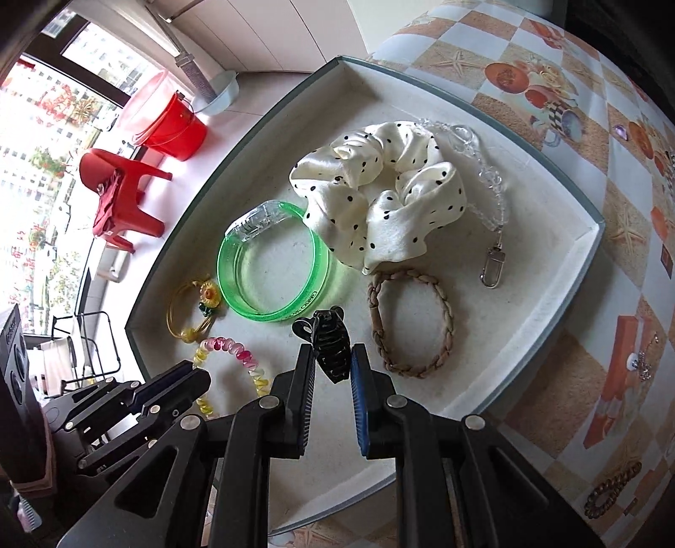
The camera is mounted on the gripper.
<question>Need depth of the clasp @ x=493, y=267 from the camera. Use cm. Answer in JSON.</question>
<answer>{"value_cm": 12.2}</answer>
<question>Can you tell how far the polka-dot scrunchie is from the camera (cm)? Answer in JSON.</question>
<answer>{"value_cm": 10.3}</answer>
